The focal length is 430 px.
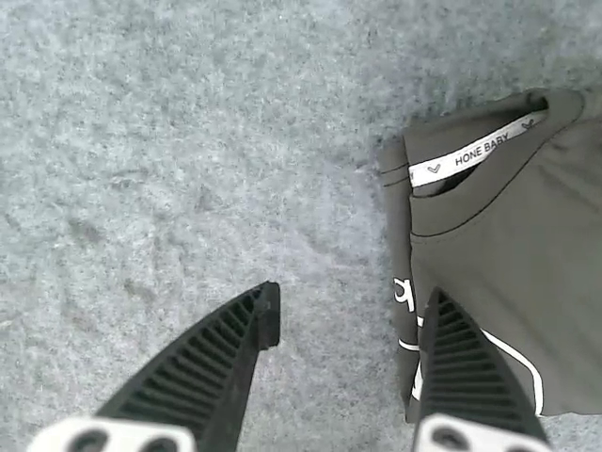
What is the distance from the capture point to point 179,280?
23.1cm

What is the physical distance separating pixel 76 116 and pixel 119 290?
0.304 feet

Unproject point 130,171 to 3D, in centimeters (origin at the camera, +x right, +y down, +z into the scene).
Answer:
(-8.4, -2.5, 21.5)

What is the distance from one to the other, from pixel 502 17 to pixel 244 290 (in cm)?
18.1

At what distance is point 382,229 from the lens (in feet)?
0.722

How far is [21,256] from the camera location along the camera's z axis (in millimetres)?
230

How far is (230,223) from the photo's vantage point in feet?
0.726

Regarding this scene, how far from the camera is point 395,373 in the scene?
0.800 feet

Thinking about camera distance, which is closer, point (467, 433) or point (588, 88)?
point (467, 433)

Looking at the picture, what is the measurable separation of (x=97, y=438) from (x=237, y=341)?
38mm

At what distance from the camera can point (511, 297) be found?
0.207m

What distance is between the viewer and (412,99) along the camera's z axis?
20.3 centimetres

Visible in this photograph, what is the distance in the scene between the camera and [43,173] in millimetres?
217

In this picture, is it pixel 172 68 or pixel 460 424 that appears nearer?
pixel 460 424

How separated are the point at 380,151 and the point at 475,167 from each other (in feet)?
0.143

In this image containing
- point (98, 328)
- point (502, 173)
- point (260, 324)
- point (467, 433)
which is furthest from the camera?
point (98, 328)

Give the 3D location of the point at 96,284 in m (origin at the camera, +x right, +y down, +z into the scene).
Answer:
(-0.109, 0.034, 0.233)
